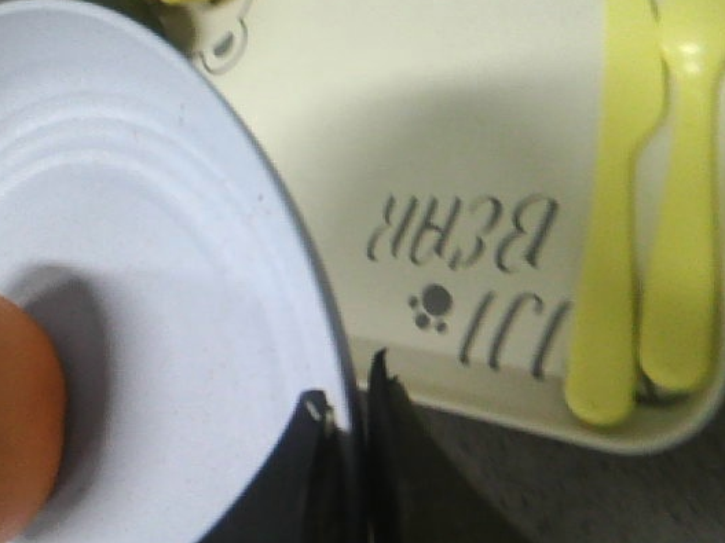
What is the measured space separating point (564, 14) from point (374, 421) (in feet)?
0.762

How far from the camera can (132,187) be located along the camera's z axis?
0.518 feet

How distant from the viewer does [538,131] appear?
27.1 cm

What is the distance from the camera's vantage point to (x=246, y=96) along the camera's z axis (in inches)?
14.60

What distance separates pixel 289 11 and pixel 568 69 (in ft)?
0.550

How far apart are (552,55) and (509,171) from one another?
50 mm

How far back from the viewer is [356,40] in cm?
33.6

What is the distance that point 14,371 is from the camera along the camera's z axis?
6.06 inches

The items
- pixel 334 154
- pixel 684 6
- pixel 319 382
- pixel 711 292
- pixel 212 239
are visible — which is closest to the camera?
pixel 319 382

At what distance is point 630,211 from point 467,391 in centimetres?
8.7

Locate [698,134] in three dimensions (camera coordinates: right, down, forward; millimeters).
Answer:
(113, -47, 234)

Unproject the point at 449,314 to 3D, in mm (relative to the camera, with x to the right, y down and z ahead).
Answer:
(35, 17, 272)

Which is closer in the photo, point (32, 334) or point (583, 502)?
point (32, 334)

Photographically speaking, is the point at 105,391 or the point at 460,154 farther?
the point at 460,154

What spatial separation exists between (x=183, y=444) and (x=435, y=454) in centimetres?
7.7

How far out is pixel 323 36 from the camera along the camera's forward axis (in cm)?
34.9

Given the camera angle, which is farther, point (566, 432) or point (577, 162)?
point (577, 162)

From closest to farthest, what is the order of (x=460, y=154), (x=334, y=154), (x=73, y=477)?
(x=73, y=477) < (x=460, y=154) < (x=334, y=154)

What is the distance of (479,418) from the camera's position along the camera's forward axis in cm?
25.6

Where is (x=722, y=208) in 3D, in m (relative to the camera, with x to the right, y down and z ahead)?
(0.115, -0.020, 0.222)

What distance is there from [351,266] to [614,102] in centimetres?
12.6

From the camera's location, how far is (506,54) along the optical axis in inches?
11.32

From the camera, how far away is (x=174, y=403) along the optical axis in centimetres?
15.1
